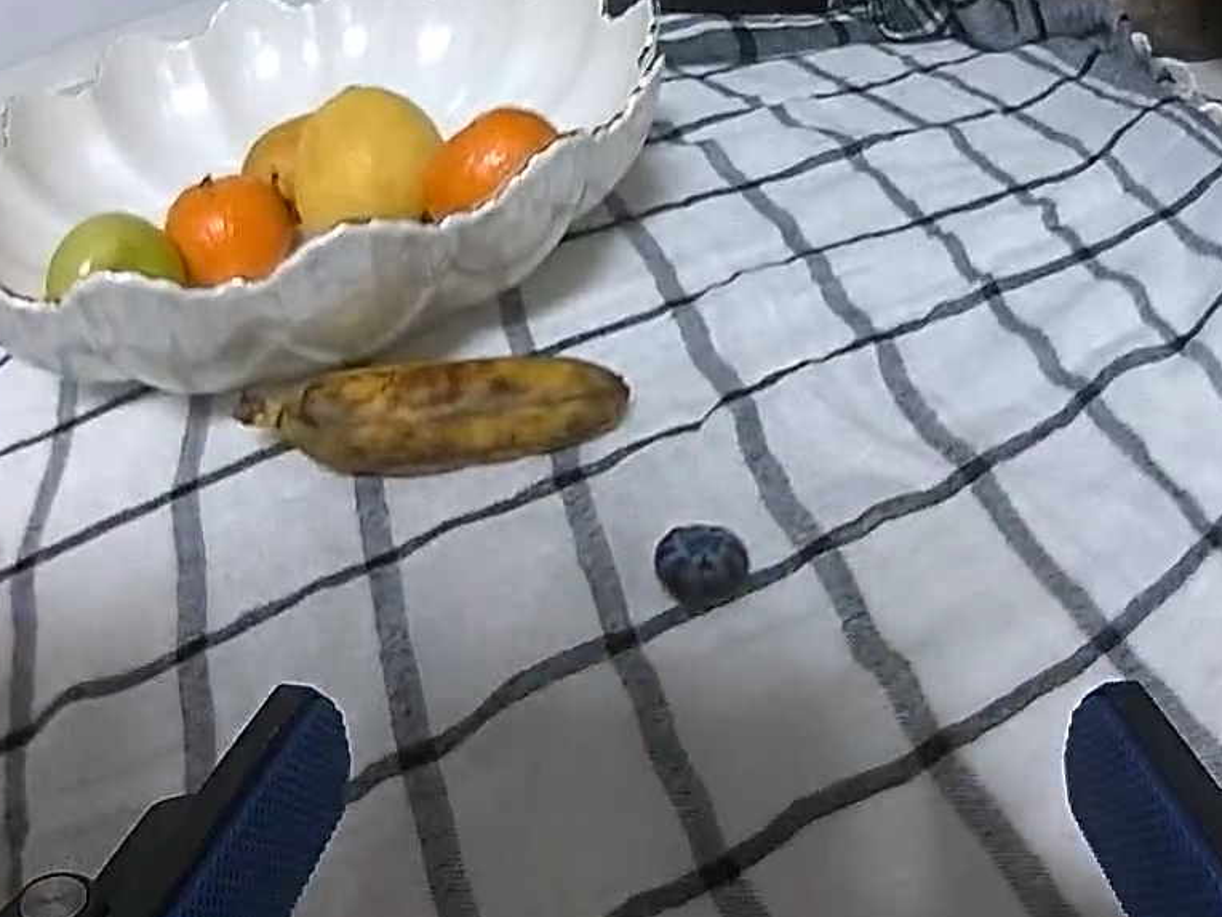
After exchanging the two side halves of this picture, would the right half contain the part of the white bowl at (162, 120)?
Yes
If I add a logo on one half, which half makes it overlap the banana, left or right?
Left
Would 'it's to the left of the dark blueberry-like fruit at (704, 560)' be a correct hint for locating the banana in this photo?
Yes
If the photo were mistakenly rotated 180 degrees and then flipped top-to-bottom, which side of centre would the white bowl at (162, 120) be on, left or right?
Right
